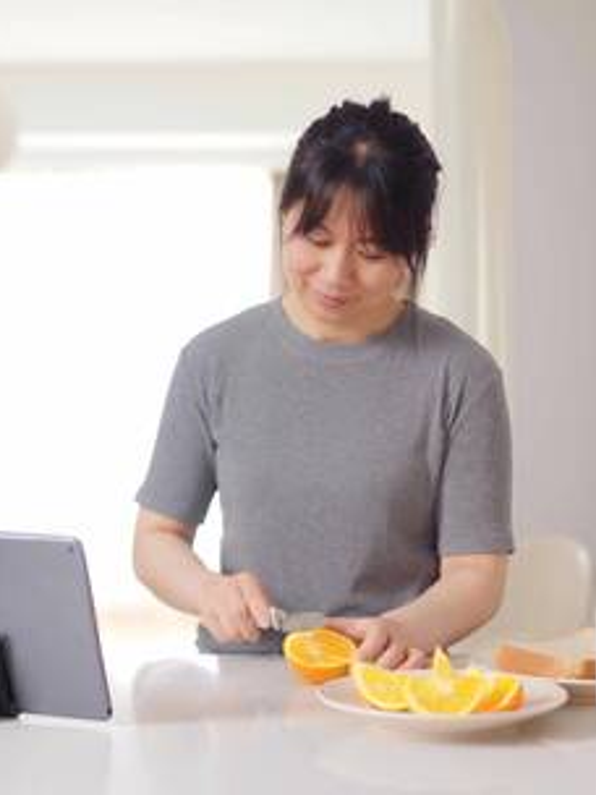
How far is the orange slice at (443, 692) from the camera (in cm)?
143.1
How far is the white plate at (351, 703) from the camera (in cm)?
140.2
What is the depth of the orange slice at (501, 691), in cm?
142.5
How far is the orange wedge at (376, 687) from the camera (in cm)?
146.6
